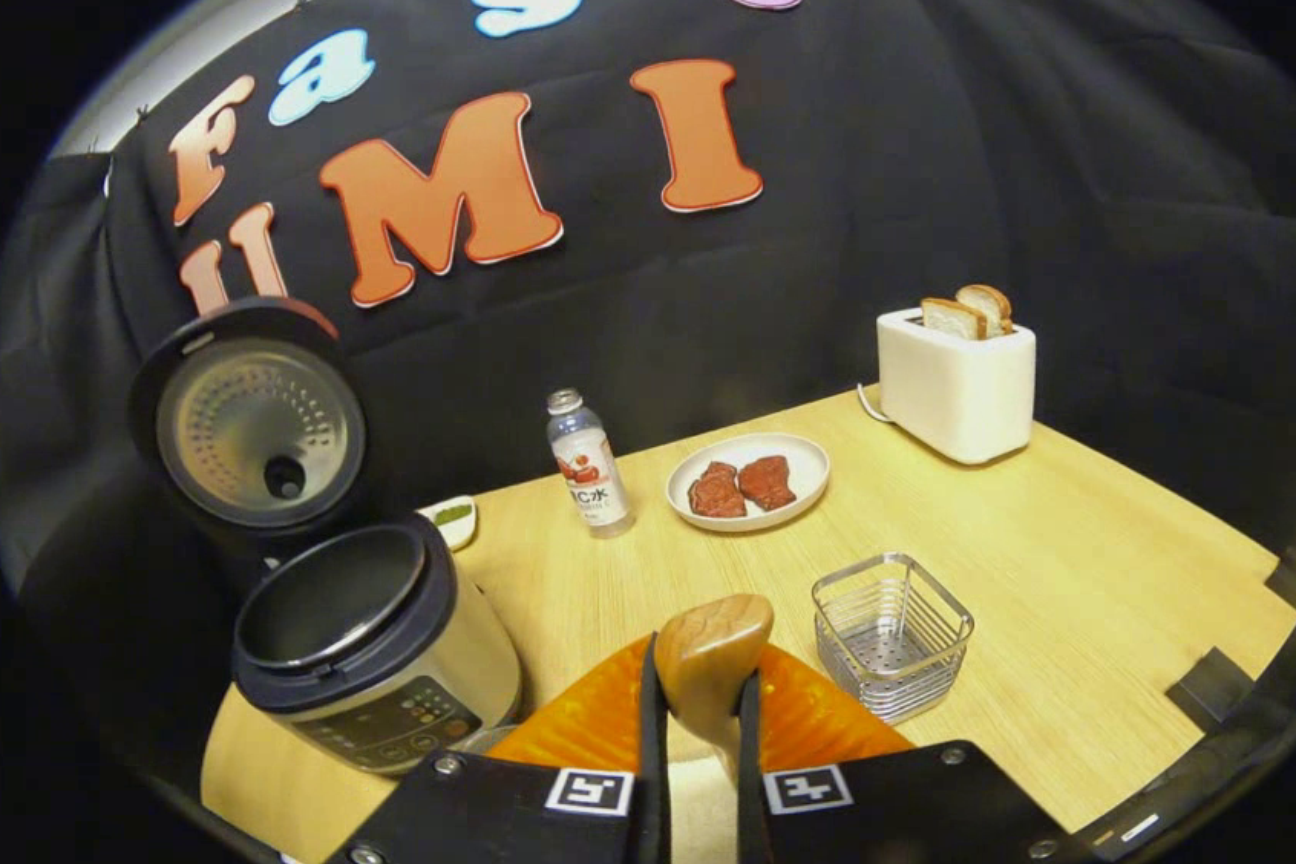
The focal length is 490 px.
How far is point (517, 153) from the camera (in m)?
0.583
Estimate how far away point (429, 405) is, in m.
0.723
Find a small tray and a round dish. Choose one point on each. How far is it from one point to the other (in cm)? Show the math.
Small tray: pixel (895, 627), depth: about 31.4 cm
Round dish: pixel (752, 446), depth: about 66.4 cm
Gap in the image plane: about 15.4 cm
Depth gap = 66.4 - 31.4 = 35.0 cm
Total distance = sqrt(gap in the image plane^2 + depth gap^2) = sqrt(15.4^2 + 35.0^2) = 38.2 cm
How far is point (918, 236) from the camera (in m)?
0.743
